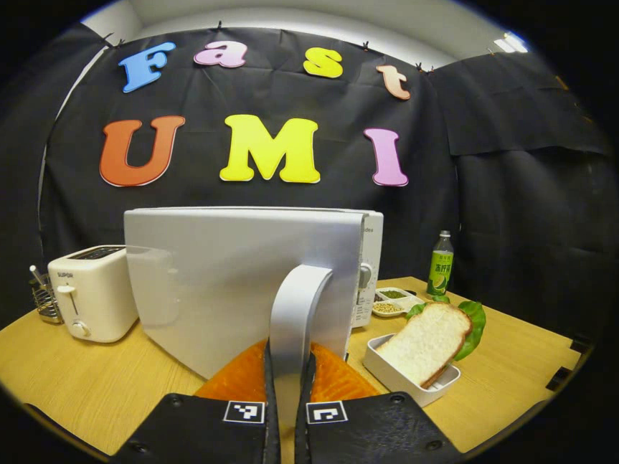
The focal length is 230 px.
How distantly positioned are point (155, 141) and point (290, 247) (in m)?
0.758

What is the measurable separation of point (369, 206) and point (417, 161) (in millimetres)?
351

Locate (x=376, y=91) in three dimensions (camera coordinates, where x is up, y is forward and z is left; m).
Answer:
(0.714, 0.812, -0.315)

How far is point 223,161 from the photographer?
0.679 m

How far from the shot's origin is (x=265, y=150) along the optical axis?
2.369ft

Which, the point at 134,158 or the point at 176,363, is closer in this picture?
the point at 176,363

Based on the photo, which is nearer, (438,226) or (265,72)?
(265,72)

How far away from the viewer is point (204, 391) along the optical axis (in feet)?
0.217

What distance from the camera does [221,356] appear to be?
16.0cm

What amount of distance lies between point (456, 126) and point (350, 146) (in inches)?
23.98

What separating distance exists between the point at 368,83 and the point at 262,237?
1.060m

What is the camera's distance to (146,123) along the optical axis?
21.89 inches

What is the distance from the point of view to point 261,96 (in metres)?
0.710

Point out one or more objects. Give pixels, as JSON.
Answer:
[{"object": "wooden table", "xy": [71, 384]}]

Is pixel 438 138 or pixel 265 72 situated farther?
pixel 438 138

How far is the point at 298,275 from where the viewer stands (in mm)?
116

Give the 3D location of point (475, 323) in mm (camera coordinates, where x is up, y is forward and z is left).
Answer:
(-124, 210, -214)

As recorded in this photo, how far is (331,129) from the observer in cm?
78.2
